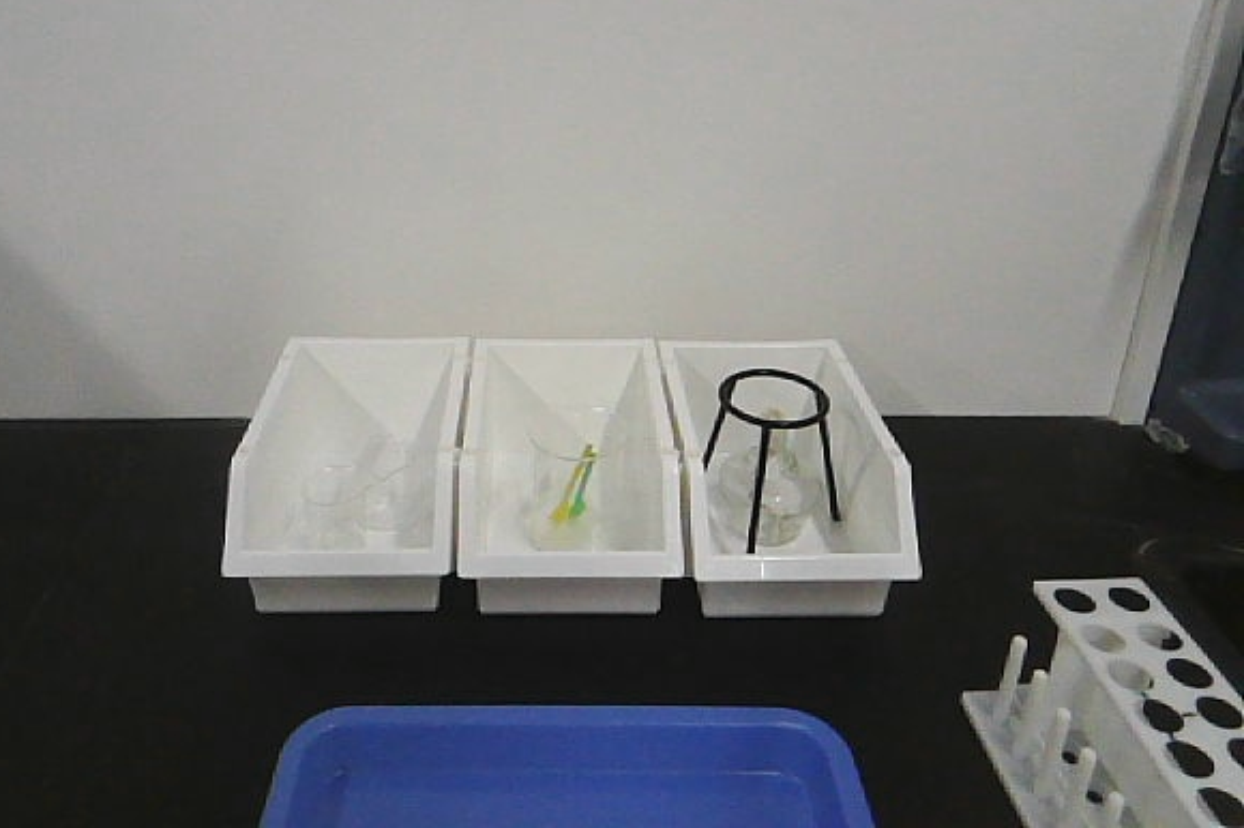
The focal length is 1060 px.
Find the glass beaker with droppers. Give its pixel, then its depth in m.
(569, 455), 0.922 m
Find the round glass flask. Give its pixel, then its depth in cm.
(783, 518), 83.8 cm
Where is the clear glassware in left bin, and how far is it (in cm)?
(344, 503), 85.6 cm
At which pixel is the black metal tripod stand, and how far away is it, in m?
(726, 395), 0.899 m
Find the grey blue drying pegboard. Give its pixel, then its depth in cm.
(1200, 389), 95.0 cm
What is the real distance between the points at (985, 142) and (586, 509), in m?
0.461
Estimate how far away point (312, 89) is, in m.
0.874
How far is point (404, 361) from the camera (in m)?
0.903
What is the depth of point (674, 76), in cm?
87.2
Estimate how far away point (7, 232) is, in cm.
92.8
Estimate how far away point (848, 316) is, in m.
0.961
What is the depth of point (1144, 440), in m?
0.963
